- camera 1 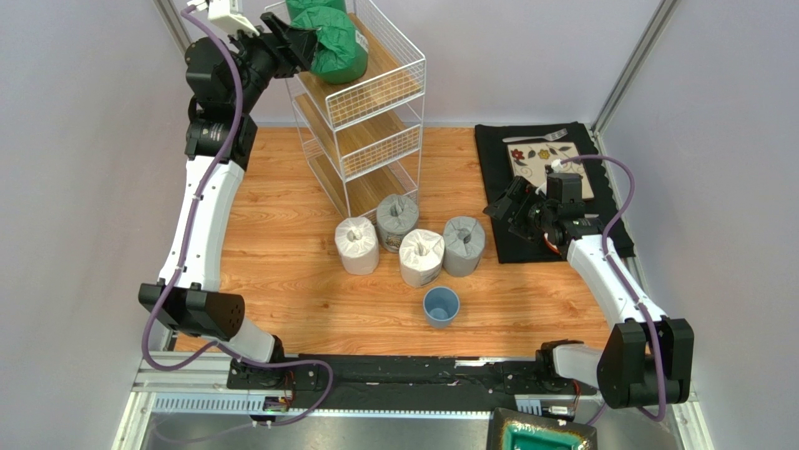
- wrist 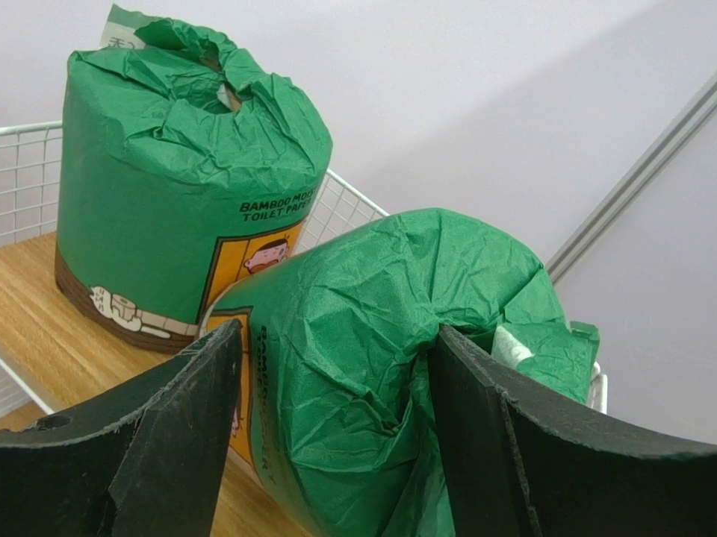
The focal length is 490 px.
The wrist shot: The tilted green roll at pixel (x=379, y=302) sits 22 millimeters from the gripper's fingertips.
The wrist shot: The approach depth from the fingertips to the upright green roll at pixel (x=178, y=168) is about 61 millimeters.
